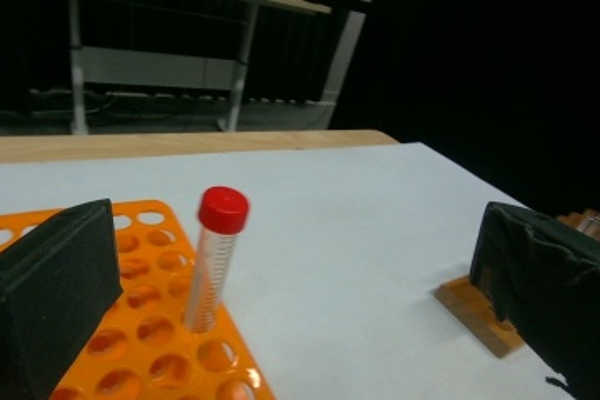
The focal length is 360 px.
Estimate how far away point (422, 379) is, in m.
0.247
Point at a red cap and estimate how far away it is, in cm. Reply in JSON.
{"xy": [224, 209], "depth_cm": 14.6}
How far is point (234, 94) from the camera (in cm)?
186.1
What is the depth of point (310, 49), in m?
2.465
